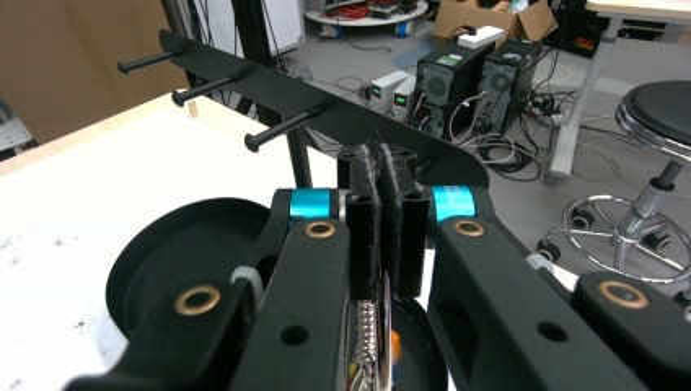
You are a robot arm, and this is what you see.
Question: Which has the lower depth value, the point at x=418, y=36 or the point at x=559, y=111?
Answer: The point at x=559, y=111, it seems.

Question: Please compute the straight-line distance between the black peg bar at pixel x=269, y=137 and the point at x=72, y=126.
Answer: 1.89 m

Question: Quick one: how much further out is the black peg bar at pixel x=269, y=137 than the point at x=416, y=241?
Answer: The black peg bar at pixel x=269, y=137 sits 0.08 m further back.

Question: The point at x=517, y=69 nearer to the lens than the point at x=72, y=126?
Answer: yep

